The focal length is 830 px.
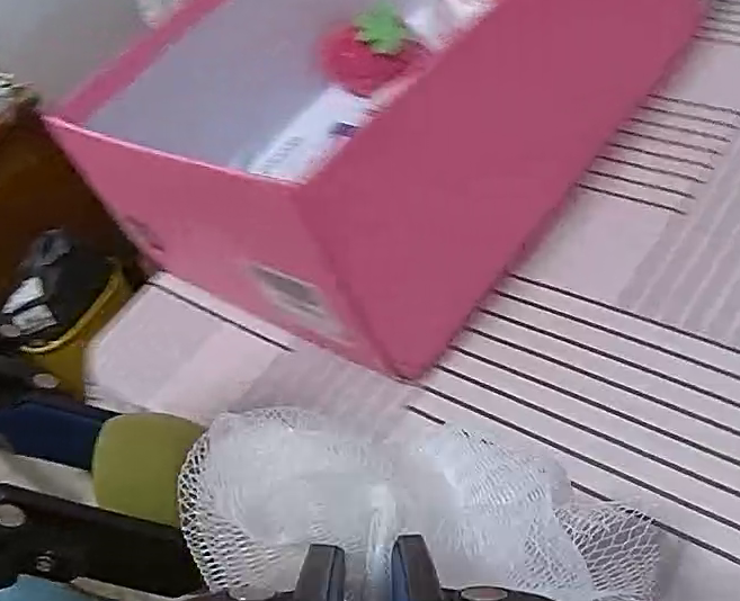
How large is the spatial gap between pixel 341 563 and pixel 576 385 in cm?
20.0

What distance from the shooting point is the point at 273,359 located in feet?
1.25

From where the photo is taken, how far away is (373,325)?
1.022 ft

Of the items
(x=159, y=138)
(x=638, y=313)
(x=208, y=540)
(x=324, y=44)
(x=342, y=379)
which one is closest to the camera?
(x=208, y=540)

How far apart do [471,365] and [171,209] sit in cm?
14.4

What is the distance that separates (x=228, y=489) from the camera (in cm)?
15.5

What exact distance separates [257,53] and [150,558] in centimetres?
36.1

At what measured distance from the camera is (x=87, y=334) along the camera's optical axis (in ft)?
4.22

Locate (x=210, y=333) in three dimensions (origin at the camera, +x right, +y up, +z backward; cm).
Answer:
(-7.9, -1.6, -41.1)

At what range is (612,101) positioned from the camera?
1.257 feet

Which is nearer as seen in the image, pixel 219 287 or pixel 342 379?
pixel 342 379

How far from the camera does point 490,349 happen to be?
33.6 cm

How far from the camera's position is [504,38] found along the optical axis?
0.31 metres

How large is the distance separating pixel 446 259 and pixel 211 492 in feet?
0.62

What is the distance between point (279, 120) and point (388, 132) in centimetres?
23.1

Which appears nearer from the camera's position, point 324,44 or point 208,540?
point 208,540

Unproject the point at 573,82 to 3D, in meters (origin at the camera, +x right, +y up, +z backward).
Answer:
(0.089, 0.097, -0.355)

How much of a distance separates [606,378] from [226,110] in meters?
0.28

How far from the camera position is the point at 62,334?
1270 millimetres

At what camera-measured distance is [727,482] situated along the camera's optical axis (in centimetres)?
25.6

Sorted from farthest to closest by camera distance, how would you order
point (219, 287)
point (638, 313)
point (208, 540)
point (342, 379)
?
point (219, 287) → point (342, 379) → point (638, 313) → point (208, 540)

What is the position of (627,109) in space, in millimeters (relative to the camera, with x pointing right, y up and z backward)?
(127, 96, -396)
